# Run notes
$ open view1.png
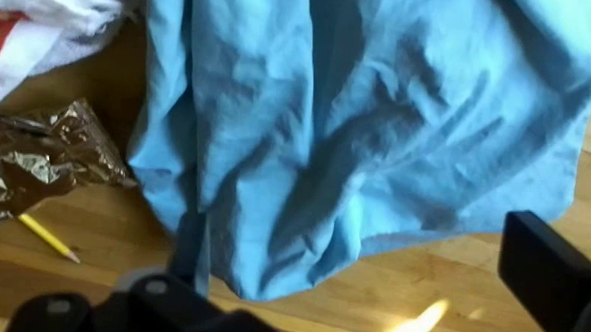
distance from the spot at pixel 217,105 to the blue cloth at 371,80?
approx 3.9 inches
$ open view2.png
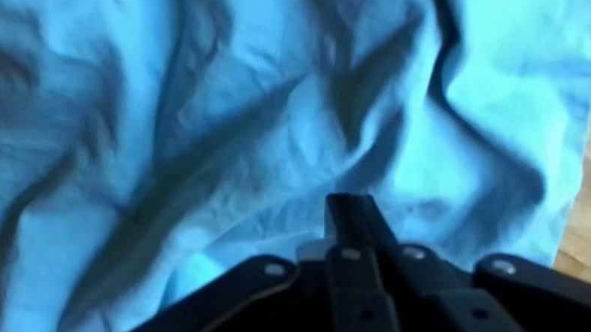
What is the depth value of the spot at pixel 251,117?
Roughly 8.3 inches.
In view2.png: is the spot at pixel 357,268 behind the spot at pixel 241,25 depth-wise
no
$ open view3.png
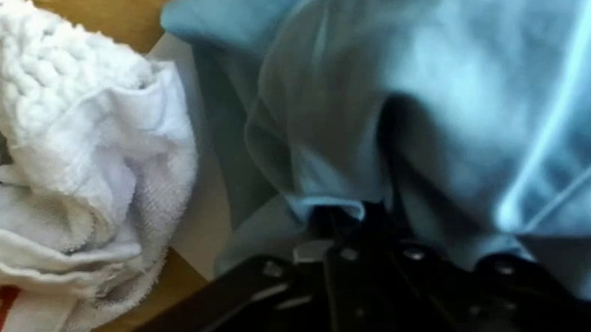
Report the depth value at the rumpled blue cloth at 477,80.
The rumpled blue cloth at 477,80 sits about 4.7 inches away.
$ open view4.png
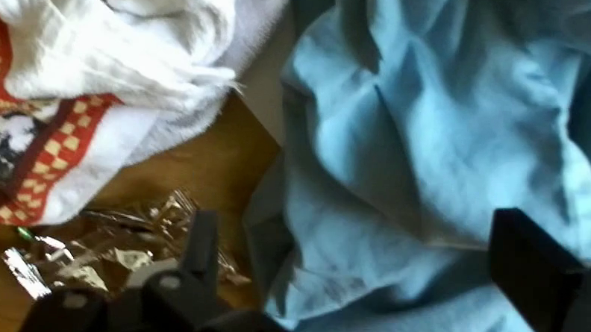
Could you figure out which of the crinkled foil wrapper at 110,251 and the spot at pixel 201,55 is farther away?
The crinkled foil wrapper at 110,251 is further.
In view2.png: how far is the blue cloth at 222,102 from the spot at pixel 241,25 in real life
That's roughly 1.3 inches.
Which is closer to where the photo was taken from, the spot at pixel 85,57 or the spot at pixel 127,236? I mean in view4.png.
The spot at pixel 85,57 is closest.
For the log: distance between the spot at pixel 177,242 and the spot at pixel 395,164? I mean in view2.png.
Close to 3.7 inches.
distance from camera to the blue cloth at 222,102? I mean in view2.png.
Roughly 8.3 inches.
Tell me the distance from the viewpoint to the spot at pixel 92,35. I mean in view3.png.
Its depth is about 6.7 inches.
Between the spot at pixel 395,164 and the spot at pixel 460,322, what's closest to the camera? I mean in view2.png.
The spot at pixel 460,322.
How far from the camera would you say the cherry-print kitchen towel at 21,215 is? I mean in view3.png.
Close to 7.7 inches.
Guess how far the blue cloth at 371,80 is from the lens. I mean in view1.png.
Looks like 13.4 inches.
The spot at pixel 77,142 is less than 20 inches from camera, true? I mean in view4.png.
yes
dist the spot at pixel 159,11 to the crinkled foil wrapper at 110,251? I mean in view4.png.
That's roughly 7.3 inches.
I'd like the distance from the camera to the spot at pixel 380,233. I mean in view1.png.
17.1 inches, roughly.
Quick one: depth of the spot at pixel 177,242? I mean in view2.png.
Approximately 8.8 inches.
